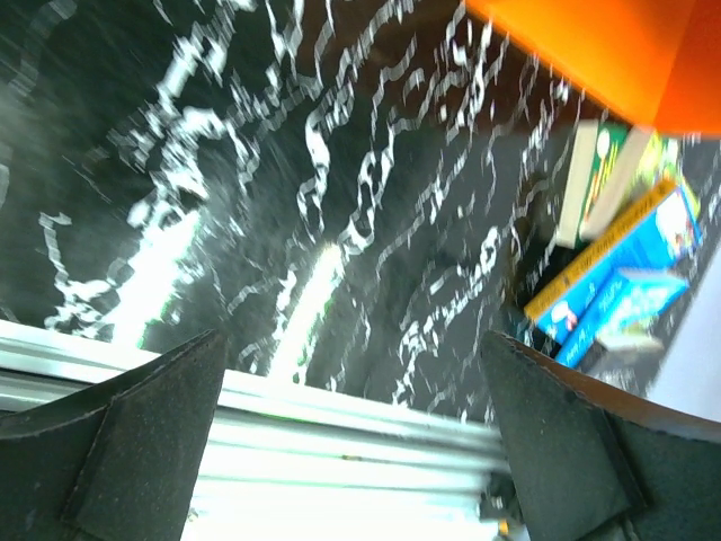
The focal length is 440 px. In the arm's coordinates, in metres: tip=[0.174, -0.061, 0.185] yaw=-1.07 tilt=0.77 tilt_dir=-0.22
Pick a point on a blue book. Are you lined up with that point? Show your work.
Blue book: pixel (655, 233)
Going straight down, the gripper lands at: (213, 232)
Gap right in the picture ≈ 0.437 m
Gap up in the picture ≈ -0.034 m
Picture right, in the arm's axes = (cos(yaw), sin(yaw)) = (cos(-1.07), sin(-1.07)) = (0.480, -0.877)
Picture up, in the arm's axes = (-sin(yaw), cos(yaw)) = (0.877, 0.480)
Move = gap right × picture right + gap up × picture up = 0.437 × (0.480, -0.877) + (-0.034) × (0.877, 0.480) = (0.180, -0.400) m
Goal = tip + move = (0.174, -0.061) + (0.180, -0.400) = (0.354, -0.461) m
Length of the move = √(0.180² + (-0.400)²) = 0.439 m
Lined up (within 0.02 m)? 0.439 ≥ 0.02, so no
